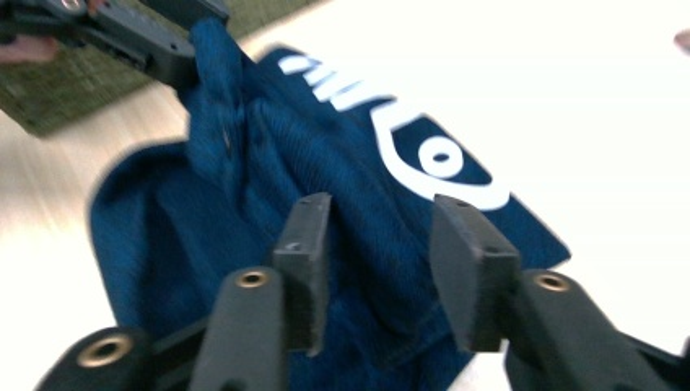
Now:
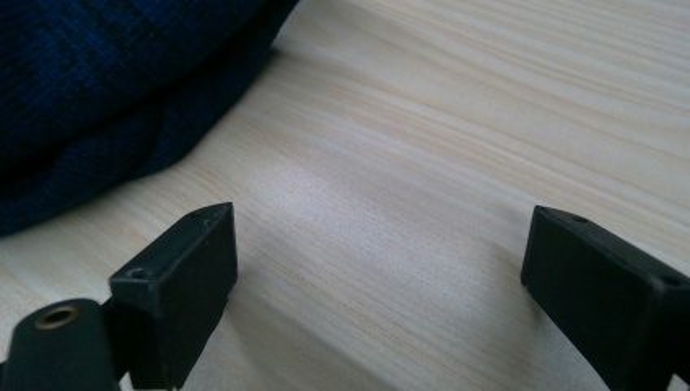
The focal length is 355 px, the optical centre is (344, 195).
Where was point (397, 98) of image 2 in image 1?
out of view
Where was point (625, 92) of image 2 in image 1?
out of view
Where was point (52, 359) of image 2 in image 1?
on the gripper
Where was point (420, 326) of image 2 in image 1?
out of view
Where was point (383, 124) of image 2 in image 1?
out of view
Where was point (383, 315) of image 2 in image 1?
out of view
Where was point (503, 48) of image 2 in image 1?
out of view
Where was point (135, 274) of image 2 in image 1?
on the gripper
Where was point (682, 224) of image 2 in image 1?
out of view
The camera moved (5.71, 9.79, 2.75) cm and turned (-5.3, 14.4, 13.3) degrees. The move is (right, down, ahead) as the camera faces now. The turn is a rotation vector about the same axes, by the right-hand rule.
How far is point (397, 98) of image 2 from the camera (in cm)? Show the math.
Match in image 1: out of view, so can't triangulate
Depth by eye ≈ 13.6 cm
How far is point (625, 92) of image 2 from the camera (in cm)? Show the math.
Match in image 1: out of view, so can't triangulate
Depth by eye ≈ 13.7 cm
